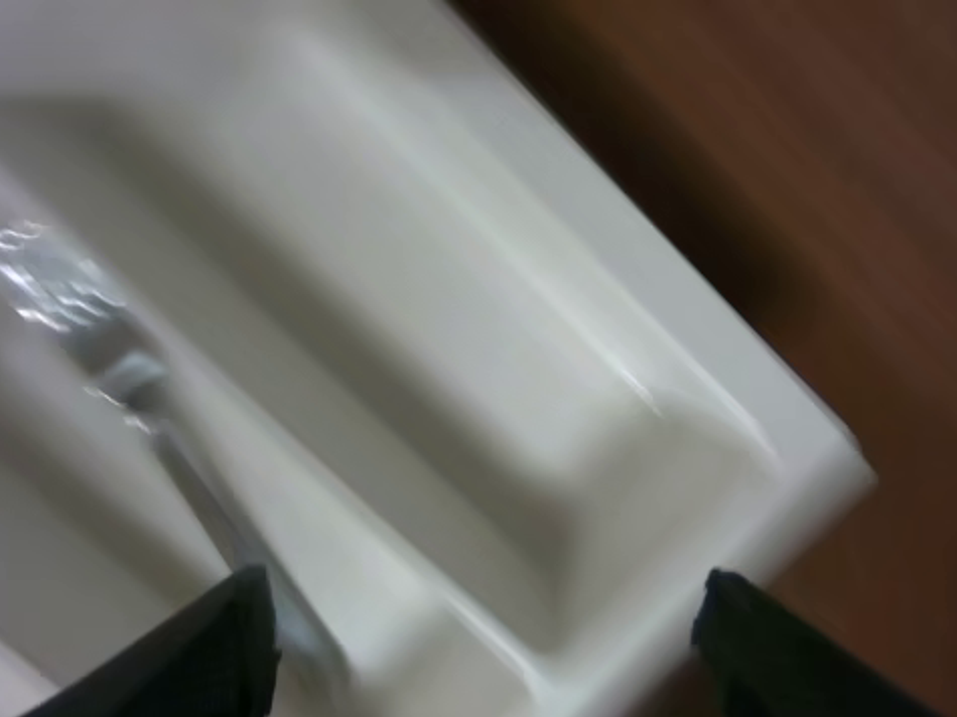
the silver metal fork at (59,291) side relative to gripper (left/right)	left
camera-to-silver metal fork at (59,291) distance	22.5 cm
